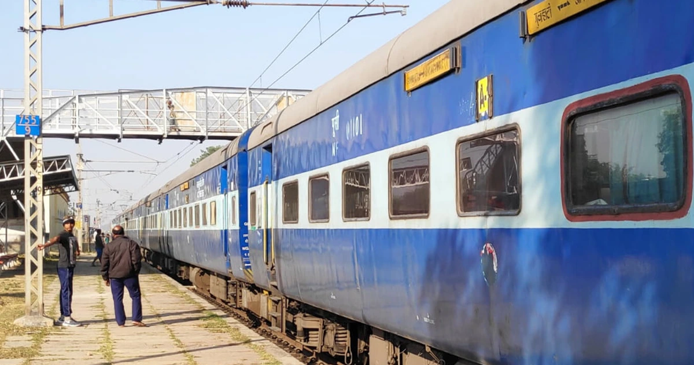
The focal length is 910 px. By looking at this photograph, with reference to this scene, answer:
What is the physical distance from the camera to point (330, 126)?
379 inches

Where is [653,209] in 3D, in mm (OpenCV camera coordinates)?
(1336, 117, 3967)

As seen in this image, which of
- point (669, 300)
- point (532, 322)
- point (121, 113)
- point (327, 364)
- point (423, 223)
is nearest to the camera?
point (669, 300)

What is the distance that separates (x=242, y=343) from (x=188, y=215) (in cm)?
1226

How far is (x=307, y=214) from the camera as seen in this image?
411 inches

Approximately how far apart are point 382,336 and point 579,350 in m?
4.12

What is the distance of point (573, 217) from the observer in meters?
4.58

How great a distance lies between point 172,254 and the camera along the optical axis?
30094 mm

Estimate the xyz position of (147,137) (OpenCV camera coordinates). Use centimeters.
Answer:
(-797, -179, 3638)

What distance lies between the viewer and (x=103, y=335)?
1433cm

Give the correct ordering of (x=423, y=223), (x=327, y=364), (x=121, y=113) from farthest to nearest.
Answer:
1. (x=121, y=113)
2. (x=327, y=364)
3. (x=423, y=223)

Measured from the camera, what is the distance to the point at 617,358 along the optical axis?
4.15 meters

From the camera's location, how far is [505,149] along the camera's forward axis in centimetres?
539

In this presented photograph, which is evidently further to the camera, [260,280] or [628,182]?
[260,280]

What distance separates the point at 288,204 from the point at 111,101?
26.5 m

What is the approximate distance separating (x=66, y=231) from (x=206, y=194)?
5.87 metres

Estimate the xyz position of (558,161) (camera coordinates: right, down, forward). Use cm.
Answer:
(110, -11, 473)

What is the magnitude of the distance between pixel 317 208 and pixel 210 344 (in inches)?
158

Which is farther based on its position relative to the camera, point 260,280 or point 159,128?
point 159,128

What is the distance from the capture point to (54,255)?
59.0 metres

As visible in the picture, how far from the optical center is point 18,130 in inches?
568

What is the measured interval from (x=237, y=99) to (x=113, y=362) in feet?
90.5

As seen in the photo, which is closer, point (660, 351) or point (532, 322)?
point (660, 351)
